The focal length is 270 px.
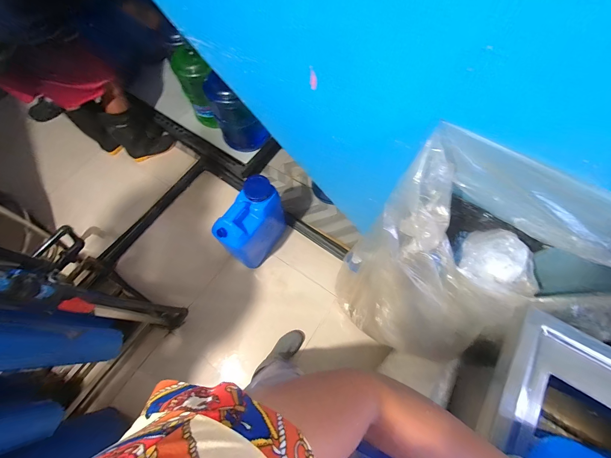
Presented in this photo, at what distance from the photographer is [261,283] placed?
146.7 centimetres

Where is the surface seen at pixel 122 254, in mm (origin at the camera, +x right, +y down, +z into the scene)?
(-1042, 148, 1555)

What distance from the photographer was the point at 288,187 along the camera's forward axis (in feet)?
5.366

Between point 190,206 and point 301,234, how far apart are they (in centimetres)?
70.6

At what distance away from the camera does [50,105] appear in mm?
1982

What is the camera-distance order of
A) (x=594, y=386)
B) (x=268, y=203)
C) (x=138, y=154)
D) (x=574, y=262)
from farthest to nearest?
1. (x=138, y=154)
2. (x=268, y=203)
3. (x=574, y=262)
4. (x=594, y=386)

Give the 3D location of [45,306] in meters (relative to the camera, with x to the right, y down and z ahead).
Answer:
(-0.605, 0.180, 0.637)

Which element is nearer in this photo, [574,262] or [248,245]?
[574,262]

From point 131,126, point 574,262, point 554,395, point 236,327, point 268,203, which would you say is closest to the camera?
point 574,262

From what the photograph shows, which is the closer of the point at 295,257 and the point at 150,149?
the point at 295,257

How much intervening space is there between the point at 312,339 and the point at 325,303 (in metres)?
0.184

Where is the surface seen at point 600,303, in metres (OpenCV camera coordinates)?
(0.617, 0.157, 0.571)

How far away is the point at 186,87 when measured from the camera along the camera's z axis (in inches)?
55.67

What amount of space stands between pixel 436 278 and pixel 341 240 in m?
0.931

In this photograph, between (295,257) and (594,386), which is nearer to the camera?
(594,386)

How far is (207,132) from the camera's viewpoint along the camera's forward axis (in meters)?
1.537

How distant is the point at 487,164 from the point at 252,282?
119.3cm

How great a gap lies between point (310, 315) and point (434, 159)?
104.3cm

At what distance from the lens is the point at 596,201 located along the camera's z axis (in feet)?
1.614

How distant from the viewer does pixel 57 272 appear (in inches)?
51.63

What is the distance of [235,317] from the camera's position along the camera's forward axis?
1.451 metres

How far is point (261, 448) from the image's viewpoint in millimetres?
190

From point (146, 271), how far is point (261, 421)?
5.349 feet
